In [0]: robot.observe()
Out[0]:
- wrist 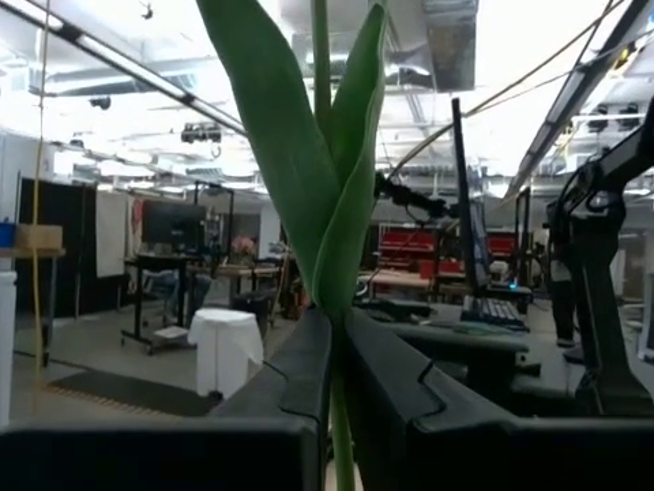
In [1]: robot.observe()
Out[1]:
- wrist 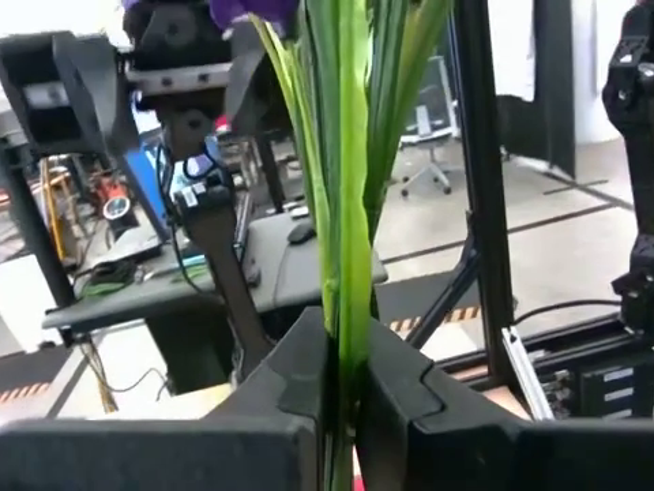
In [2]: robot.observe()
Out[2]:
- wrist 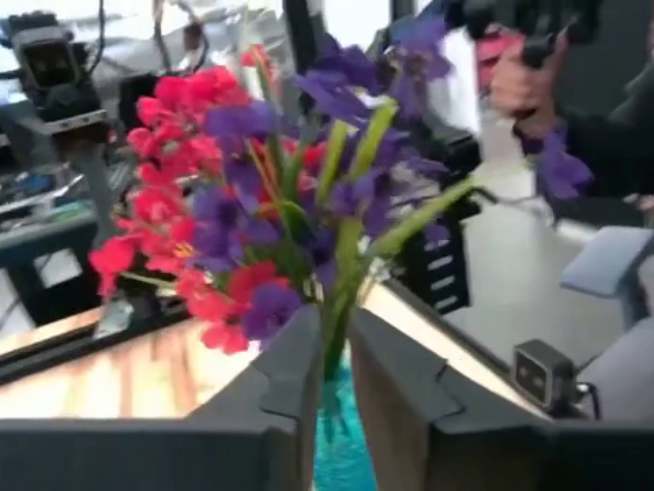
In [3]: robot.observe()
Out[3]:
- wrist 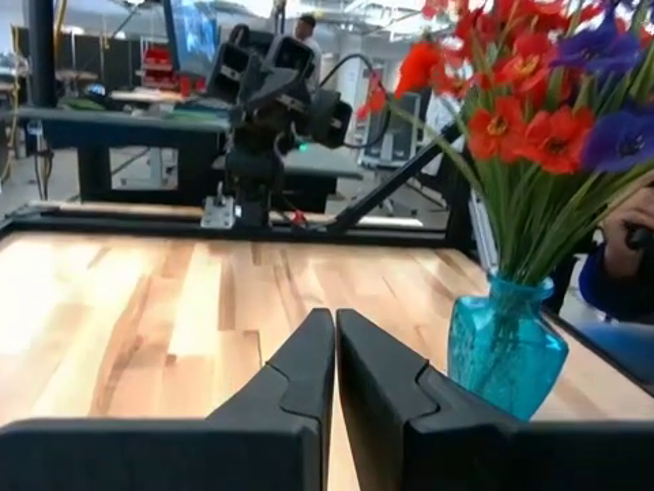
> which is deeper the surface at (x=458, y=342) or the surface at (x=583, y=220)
the surface at (x=458, y=342)
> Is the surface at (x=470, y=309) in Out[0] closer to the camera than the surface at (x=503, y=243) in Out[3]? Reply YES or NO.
NO
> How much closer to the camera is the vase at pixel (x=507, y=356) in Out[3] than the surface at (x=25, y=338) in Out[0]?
3.48 m
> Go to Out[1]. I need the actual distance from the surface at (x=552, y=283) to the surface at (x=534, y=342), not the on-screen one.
1.76 m
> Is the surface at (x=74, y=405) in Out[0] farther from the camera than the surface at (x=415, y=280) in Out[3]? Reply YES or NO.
YES
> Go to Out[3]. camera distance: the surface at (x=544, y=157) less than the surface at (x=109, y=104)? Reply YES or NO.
YES
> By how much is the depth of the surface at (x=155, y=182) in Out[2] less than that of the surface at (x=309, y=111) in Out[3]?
0.28 m
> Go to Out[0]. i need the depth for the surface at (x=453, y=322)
1.09 m
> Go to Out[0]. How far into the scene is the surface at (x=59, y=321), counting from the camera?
4.74 m
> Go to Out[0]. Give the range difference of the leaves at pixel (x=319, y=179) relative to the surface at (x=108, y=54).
-2.69 m
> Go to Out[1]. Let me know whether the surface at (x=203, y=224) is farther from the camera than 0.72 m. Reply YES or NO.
NO
